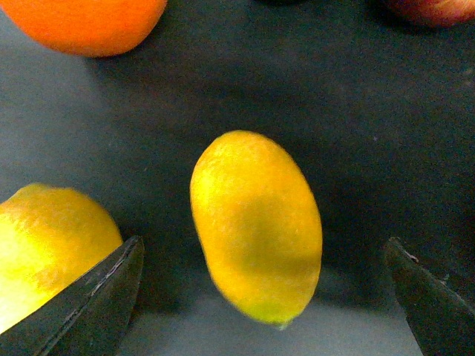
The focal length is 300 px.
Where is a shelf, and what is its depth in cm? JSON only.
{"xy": [349, 111], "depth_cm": 17.5}
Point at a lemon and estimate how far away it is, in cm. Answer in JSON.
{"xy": [256, 226], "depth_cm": 11.2}
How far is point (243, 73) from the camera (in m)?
0.185
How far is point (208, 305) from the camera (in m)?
0.148
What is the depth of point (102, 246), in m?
0.123
